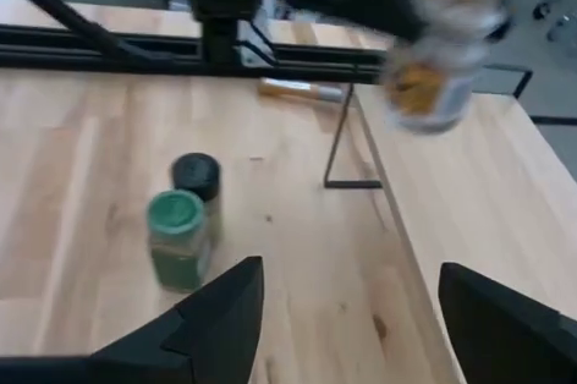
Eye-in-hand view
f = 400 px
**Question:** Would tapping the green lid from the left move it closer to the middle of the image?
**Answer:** Yes

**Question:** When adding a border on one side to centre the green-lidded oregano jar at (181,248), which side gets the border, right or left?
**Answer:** Left

